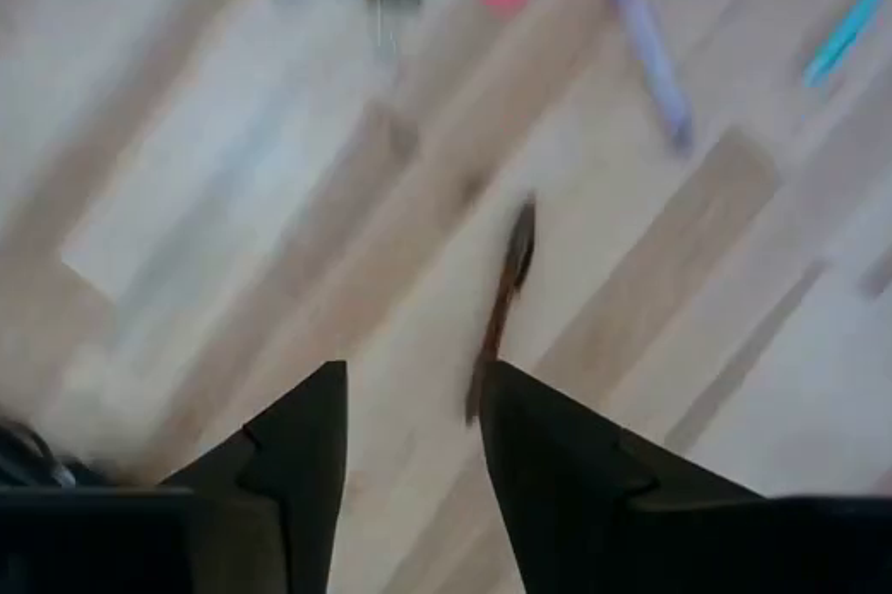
Quick one: fingertip distance to the teal pencil? No need to be exact.
365 mm

depth of the dark brown pen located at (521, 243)
No need to be exact.
323 mm

how far left or right do the fingers have to go to be in line with the dark brown pen
No need to be exact.
right: 79 mm

